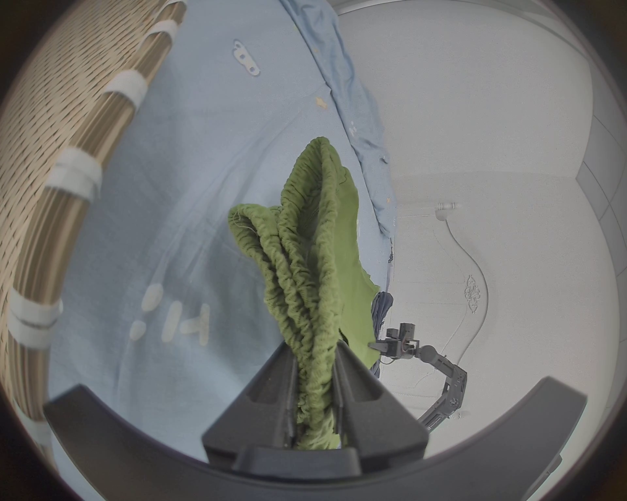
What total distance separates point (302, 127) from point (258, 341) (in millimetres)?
275

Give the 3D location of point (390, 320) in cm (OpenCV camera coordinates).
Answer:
(47.3, 42.3, 93.4)

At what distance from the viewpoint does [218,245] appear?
4.42 inches

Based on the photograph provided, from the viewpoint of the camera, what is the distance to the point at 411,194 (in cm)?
138.1

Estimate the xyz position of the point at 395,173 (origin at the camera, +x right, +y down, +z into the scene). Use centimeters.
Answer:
(84.5, -79.5, 154.0)

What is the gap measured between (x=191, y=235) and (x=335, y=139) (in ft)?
1.177

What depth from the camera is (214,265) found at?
4.29 inches

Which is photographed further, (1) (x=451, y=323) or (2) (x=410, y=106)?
(2) (x=410, y=106)

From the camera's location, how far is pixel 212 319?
104mm

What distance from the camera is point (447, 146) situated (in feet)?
3.635

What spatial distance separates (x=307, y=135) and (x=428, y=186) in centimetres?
159.7

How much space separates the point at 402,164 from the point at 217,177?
1.807m

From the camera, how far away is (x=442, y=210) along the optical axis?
1.113 meters

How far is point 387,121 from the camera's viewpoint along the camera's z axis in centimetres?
112.2

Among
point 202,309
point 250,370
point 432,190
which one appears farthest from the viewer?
point 432,190

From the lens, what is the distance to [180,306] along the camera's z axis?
85 millimetres

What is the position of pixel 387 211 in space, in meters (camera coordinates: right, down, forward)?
(0.332, -0.177, 0.710)

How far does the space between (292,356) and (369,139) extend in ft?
1.938

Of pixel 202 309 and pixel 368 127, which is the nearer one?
pixel 202 309

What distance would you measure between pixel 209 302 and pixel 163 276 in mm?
37

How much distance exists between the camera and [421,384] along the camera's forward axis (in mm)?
664

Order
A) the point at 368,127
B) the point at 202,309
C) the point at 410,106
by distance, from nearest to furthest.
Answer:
the point at 202,309 < the point at 368,127 < the point at 410,106

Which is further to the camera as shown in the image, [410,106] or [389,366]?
[410,106]
